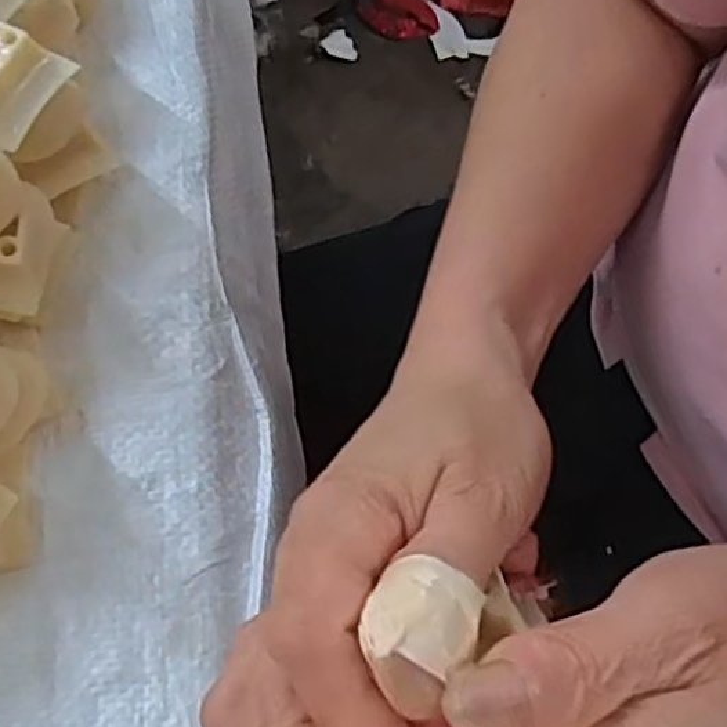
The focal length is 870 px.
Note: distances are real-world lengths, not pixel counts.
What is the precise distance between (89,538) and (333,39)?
1.111 m

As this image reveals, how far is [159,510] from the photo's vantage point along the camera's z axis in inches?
10.97

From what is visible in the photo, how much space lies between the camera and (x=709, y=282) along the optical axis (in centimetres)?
28.8

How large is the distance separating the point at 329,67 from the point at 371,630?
1.190 meters

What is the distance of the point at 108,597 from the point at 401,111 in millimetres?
1069

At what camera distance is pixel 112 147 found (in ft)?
1.075

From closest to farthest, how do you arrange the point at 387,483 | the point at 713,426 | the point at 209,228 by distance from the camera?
the point at 387,483 → the point at 713,426 → the point at 209,228

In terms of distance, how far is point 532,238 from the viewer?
262 mm

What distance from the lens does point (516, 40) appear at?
303 mm

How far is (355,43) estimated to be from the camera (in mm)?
1257

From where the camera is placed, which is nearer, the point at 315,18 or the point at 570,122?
the point at 570,122

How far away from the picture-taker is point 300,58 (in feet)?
4.120

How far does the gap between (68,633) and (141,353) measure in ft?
0.299

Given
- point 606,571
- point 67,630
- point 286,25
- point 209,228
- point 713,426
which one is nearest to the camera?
point 67,630

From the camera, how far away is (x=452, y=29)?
1.284 metres

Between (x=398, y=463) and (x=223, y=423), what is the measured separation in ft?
0.355

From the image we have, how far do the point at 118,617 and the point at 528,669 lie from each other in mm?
145

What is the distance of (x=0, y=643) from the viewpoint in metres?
0.263

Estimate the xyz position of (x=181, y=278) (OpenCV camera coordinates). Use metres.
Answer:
(-0.066, -0.031, 0.312)

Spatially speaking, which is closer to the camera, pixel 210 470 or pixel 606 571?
pixel 210 470

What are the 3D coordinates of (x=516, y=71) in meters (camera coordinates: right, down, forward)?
(0.053, -0.101, 0.294)

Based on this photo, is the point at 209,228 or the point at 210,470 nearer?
the point at 210,470

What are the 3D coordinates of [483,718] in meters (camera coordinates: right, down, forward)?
(0.021, 0.063, 0.159)
